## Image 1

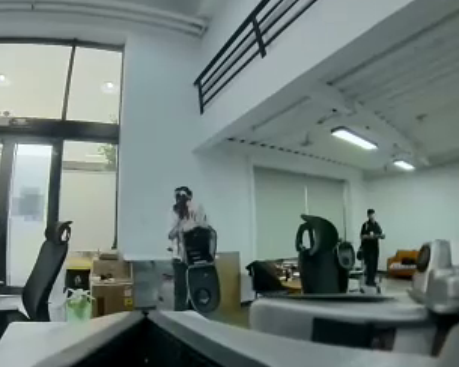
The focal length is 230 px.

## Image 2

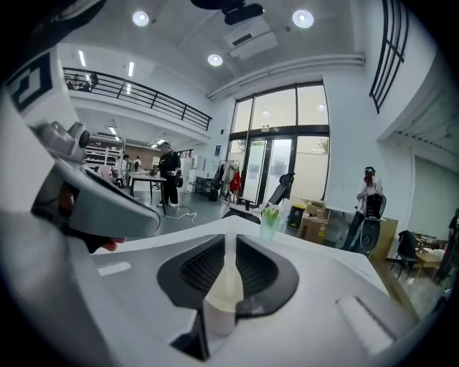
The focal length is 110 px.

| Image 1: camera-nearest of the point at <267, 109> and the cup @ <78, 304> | cup @ <78, 304> |
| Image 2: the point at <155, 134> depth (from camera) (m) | 4.44 |
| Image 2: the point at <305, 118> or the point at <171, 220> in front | point at <171, 220> |
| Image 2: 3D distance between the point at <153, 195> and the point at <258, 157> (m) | 3.60 |
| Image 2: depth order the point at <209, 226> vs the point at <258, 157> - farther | point at <258, 157> |
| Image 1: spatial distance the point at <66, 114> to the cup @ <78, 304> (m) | 3.34 |
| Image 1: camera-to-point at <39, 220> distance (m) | 2.37 |
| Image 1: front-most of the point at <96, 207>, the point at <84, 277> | point at <84, 277> |
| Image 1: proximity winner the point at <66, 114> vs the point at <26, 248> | point at <26, 248> |
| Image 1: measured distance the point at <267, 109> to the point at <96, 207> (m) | 2.64 |
